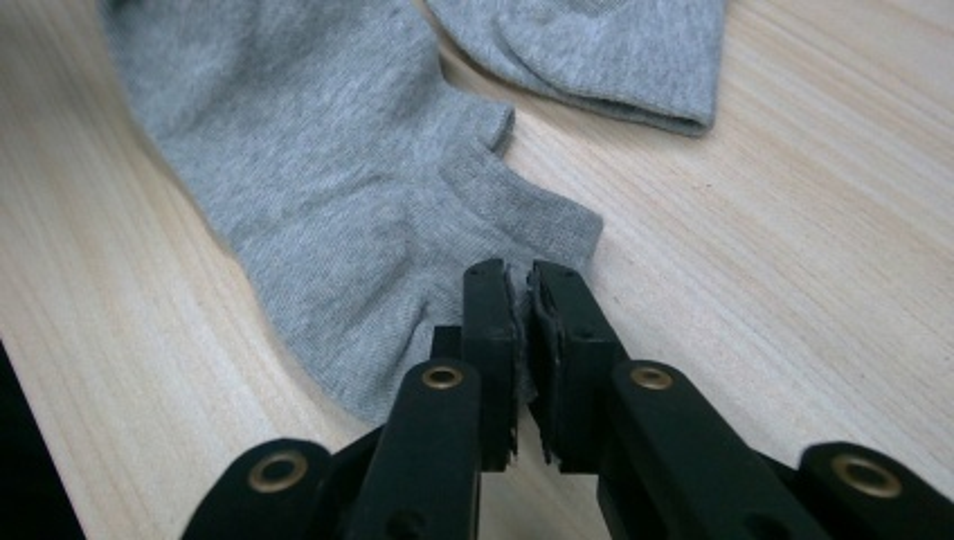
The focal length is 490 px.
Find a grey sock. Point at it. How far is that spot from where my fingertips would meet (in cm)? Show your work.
Where the fingertips would meet: at (514, 298), depth ≈ 11.2 cm
Grey sock: at (331, 151), depth ≈ 12.0 cm
Ahead = object depth − fingertip depth = 12.0 − 11.2 = 0.8 cm
Right of the fingertips ≈ -4.4 cm
Down from the fingertips ≈ -3.6 cm
Distance = √(ahead² + right² + down²) = √(0.8² + (-4.4)² + (-3.6)²) = 5.7 cm
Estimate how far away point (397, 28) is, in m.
0.129
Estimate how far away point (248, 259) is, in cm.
10.9
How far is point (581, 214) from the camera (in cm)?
10.3
